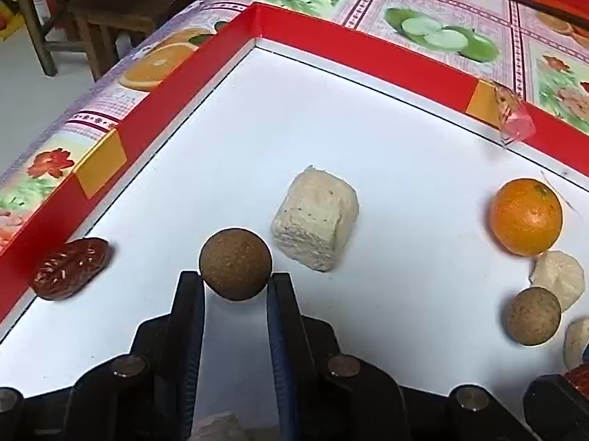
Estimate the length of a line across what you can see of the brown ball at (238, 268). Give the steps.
Real span ≈ 2.2 cm
Endpoints: (219, 230), (253, 297)
Span in the image = √((253 - 219)² + (297 - 230)²) = 75 px
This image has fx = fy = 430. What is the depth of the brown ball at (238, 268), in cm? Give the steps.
Depth = focal length · real span / span in the image = 430 · 2.2 / 75 = 12.6 cm
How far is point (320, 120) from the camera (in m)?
0.200
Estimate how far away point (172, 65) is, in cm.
23.1
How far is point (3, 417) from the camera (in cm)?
6.0
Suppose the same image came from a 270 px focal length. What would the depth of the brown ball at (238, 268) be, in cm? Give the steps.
Depth = focal length · real span / span in the image = 270 · 2.2 / 75 = 7.9 cm
